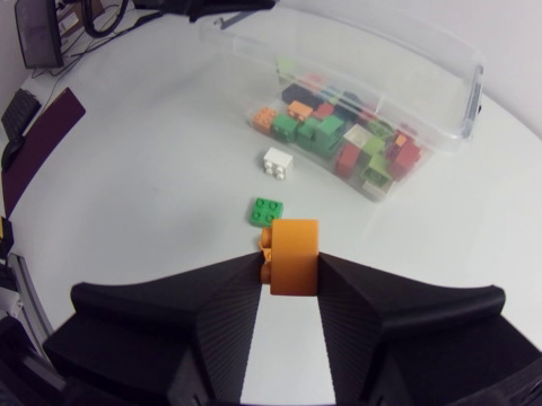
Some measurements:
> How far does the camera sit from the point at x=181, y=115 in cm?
approx. 40.6 centimetres
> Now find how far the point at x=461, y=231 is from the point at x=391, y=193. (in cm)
approx. 13.1 centimetres
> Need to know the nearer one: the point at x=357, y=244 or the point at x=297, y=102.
the point at x=297, y=102
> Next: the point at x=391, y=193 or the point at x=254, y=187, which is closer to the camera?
the point at x=391, y=193
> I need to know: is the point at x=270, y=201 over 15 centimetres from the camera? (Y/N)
Y
